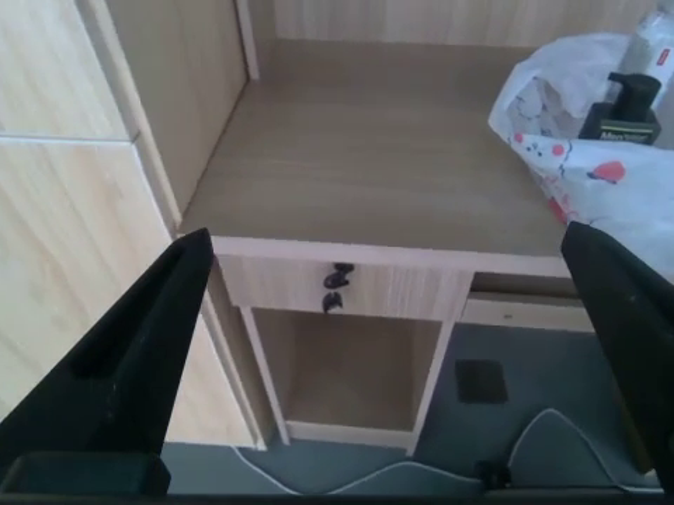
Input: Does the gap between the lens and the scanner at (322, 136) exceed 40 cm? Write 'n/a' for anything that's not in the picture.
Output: n/a
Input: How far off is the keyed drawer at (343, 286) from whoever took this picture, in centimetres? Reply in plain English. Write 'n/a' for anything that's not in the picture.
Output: Looks like 50.1 cm.
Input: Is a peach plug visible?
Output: No
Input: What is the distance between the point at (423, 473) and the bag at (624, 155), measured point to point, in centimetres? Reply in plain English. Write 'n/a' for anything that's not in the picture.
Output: The distance is about 72.1 cm.
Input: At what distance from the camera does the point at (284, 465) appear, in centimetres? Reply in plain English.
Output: About 89.8 cm from the camera.
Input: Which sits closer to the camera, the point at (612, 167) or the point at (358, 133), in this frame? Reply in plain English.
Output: Closer: the point at (612, 167)
